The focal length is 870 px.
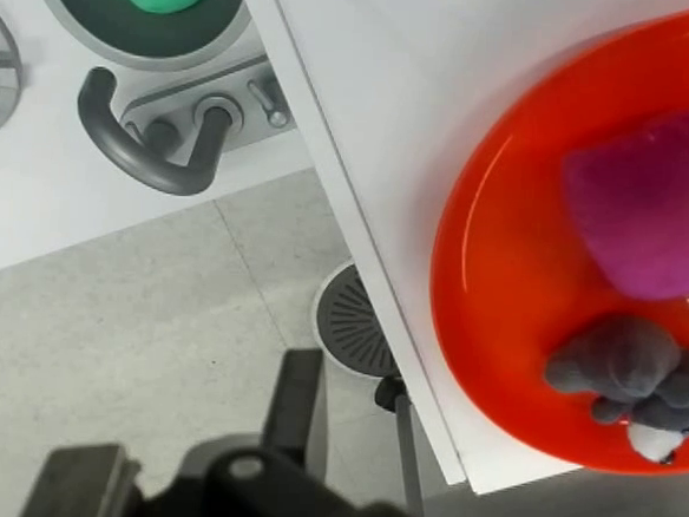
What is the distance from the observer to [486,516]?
1.482 m

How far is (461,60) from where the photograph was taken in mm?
276

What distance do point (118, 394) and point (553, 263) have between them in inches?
47.61

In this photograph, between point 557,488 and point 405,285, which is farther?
point 557,488

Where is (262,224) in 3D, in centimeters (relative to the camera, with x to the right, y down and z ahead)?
(-11.4, -4.7, 123.1)

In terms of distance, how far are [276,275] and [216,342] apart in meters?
0.164

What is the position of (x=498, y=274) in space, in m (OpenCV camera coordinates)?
(0.056, 0.006, 0.308)

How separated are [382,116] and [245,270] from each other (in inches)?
39.54

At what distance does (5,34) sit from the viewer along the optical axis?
0.653 meters

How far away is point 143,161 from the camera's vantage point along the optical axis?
522 mm

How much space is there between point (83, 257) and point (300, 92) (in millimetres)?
1070

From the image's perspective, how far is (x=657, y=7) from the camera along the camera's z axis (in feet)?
0.882

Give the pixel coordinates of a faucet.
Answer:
[172, 144]

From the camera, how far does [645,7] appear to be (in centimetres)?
26.9

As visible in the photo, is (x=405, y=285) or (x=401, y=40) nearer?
(x=401, y=40)

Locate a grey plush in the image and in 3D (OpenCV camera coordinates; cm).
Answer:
(621,366), at (9.5, 3.7, 29.0)

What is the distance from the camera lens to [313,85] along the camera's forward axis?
0.277 meters

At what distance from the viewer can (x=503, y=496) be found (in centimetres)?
145.7

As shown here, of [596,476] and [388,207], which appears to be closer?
[388,207]

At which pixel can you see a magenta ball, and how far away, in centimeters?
(670, 202), 24.8 centimeters
